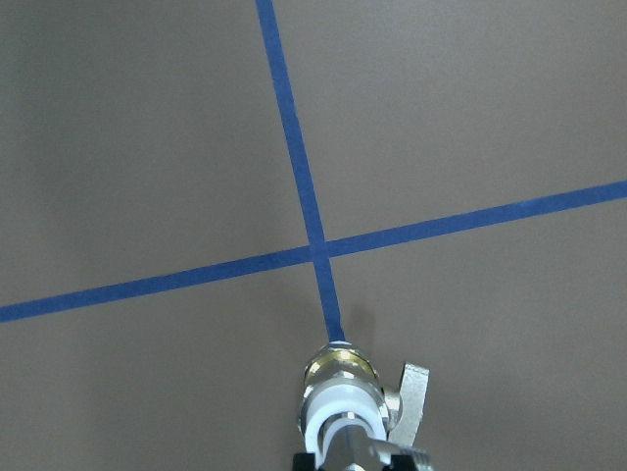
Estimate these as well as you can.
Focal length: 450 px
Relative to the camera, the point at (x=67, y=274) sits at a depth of 28.4 cm.
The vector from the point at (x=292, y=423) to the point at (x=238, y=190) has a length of 14.7 cm.
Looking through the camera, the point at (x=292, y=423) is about 27.8 cm away.
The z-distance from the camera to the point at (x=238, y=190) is 27.7 cm.
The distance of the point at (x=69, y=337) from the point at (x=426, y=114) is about 26.1 cm.
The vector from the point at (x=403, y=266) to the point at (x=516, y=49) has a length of 14.4 cm.
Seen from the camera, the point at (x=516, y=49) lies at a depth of 26.5 cm.
